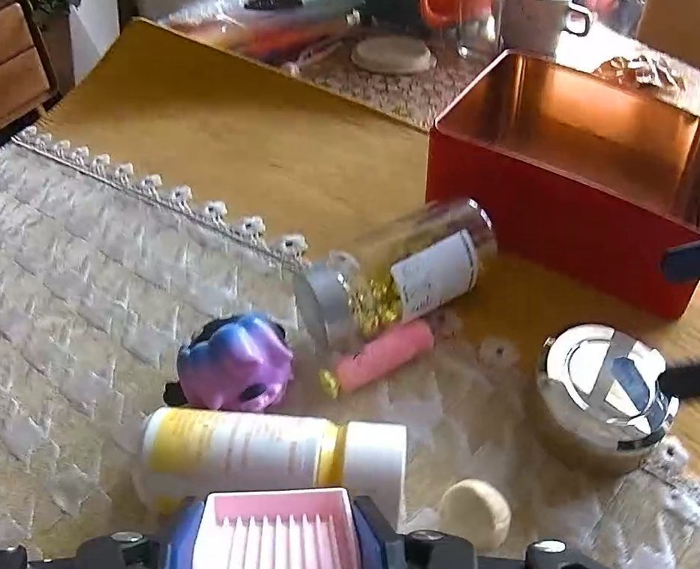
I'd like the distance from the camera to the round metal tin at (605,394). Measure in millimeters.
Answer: About 227 mm
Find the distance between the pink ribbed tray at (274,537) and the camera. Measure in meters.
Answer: About 0.13 m
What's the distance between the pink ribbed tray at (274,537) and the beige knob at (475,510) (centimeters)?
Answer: About 10 cm
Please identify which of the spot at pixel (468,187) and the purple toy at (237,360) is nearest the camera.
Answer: The purple toy at (237,360)
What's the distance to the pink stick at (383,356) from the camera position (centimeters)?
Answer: About 27 cm
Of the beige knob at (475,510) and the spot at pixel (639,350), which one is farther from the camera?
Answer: The spot at pixel (639,350)
